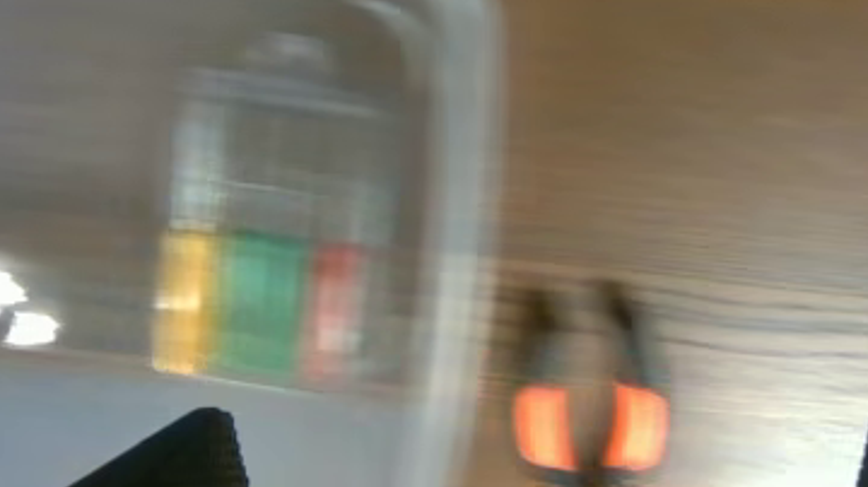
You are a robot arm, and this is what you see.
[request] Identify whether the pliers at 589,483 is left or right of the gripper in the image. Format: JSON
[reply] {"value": "right"}
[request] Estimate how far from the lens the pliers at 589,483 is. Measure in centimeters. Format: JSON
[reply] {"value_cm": 32.0}
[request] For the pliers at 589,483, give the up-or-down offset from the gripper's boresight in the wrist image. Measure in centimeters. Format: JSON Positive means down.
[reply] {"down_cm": 18.1}
